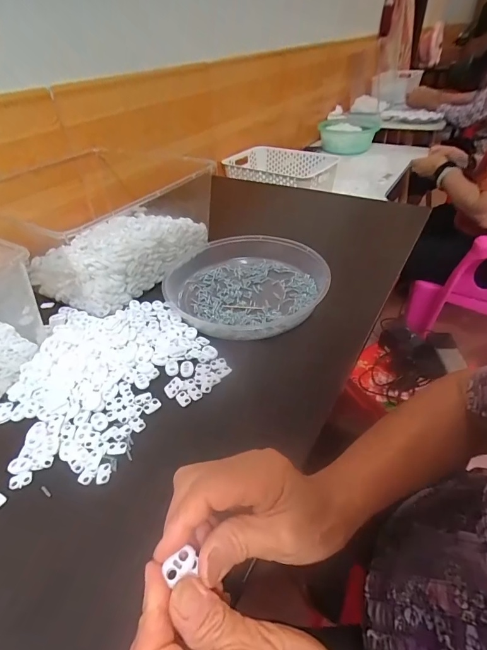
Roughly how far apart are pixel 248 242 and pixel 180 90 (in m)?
0.897

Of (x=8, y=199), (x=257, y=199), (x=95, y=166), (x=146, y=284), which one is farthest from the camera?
(x=257, y=199)

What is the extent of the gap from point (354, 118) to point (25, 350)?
5.639 feet

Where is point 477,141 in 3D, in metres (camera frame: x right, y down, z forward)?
(1.067, -0.839, 1.608)

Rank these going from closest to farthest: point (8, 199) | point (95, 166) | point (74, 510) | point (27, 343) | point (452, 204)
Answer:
1. point (74, 510)
2. point (27, 343)
3. point (8, 199)
4. point (95, 166)
5. point (452, 204)

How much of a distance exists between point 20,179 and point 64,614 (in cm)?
63.8

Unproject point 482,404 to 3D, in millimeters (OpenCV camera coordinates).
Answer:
(197, 65, 291)

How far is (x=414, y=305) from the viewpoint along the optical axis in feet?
3.541

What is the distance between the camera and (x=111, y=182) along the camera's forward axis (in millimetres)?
766

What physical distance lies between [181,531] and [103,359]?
0.265 metres

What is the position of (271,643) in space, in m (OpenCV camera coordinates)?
(0.014, 0.157, 0.173)

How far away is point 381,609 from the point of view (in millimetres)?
322

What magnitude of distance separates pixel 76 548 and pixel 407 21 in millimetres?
2480

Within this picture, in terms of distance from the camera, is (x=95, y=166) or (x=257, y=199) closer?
(x=95, y=166)

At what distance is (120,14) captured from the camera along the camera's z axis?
3.466ft

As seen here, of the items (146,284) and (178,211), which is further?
(178,211)

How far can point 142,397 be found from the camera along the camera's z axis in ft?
1.270

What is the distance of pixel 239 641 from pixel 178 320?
1.175 feet

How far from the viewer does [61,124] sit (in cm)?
64.9

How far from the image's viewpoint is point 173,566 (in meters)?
0.199

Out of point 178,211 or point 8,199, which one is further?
point 178,211

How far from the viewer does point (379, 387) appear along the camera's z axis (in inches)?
30.42

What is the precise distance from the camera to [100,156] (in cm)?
72.1
